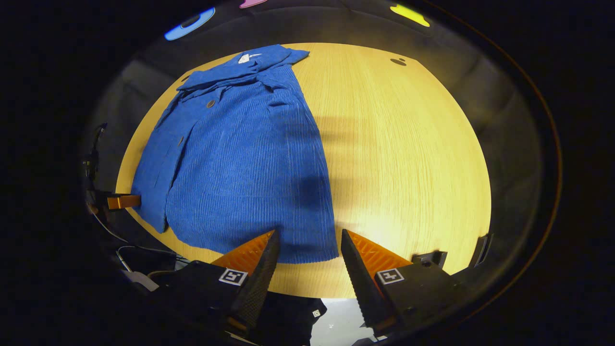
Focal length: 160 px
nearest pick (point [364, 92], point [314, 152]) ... point [314, 152]
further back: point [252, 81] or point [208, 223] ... point [252, 81]
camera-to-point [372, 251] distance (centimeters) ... 10.2
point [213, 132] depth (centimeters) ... 20.1
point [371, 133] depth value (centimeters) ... 20.5
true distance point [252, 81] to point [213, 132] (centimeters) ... 15.2
